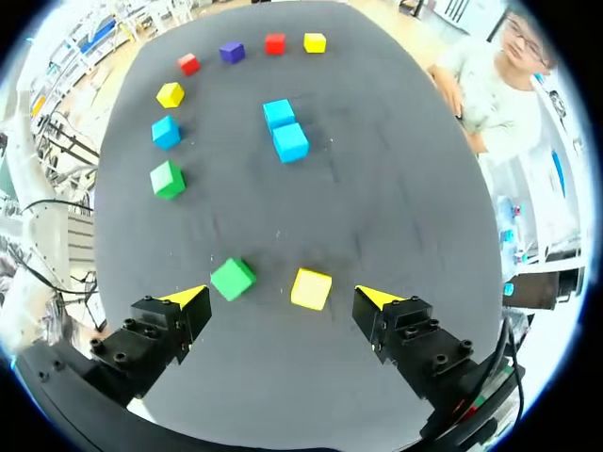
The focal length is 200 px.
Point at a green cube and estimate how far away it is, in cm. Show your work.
Position in the image: (233, 278)
Edge pixels: (221, 266), (243, 291)
Size in pixels = √((243 - 221)² + (291 - 266)²) = 33 px
Physical size ≈ 3.0 cm
Depth = focal length · physical size / size in pixels = 200 · 3.0 / 33 = 18.2 cm
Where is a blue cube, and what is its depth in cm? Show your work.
Position in the image: (292, 145)
Edge pixels: (276, 147), (306, 137)
Size in pixels = √((306 - 276)² + (147 - 137)²) = 32 px
Physical size ≈ 3.3 cm
Depth = focal length · physical size / size in pixels = 200 · 3.3 / 32 = 20.6 cm
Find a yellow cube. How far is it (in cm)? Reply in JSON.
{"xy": [311, 286], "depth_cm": 16.7}
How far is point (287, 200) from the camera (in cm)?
21.3
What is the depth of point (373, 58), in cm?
26.1
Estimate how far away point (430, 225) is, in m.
0.207
